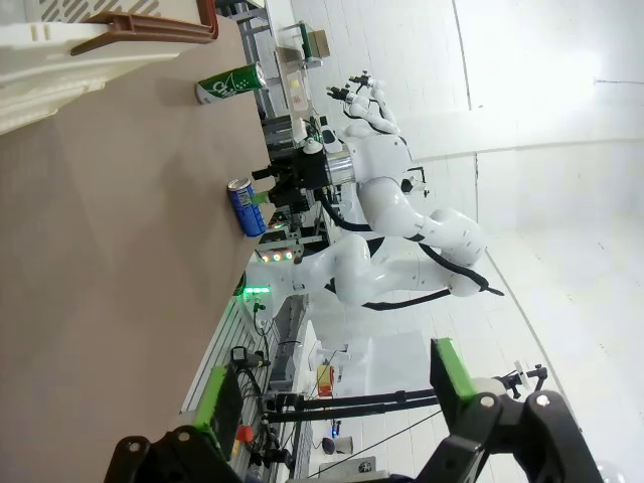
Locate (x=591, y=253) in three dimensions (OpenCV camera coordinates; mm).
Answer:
(3273, 43, 3466)

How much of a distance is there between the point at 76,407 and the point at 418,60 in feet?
13.499

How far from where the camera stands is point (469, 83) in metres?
3.524

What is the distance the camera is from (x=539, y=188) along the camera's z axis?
3.990 m

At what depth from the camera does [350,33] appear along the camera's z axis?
11.265ft

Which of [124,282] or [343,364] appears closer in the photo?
[124,282]

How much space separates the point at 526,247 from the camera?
3933mm

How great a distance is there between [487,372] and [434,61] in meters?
3.164

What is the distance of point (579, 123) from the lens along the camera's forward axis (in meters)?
3.524

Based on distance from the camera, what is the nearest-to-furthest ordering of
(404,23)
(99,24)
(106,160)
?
1. (99,24)
2. (106,160)
3. (404,23)

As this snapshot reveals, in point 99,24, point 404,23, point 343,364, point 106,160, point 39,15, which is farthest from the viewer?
point 404,23

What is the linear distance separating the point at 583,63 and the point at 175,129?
4.785m

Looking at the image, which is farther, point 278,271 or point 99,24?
point 278,271

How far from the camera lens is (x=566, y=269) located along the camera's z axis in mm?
3390

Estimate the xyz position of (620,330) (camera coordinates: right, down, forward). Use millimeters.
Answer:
(2804, 745, 2453)

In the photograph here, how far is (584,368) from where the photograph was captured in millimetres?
2319

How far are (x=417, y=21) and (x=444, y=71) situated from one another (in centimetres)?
63.3

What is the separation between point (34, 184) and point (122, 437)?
0.276 metres

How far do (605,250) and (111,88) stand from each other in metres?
4.815

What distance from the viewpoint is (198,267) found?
59.6 centimetres

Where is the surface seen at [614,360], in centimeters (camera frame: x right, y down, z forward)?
(253.1, 94.1, 223.9)

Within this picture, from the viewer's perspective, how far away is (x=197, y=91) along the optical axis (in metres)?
0.642

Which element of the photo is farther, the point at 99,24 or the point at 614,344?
the point at 614,344
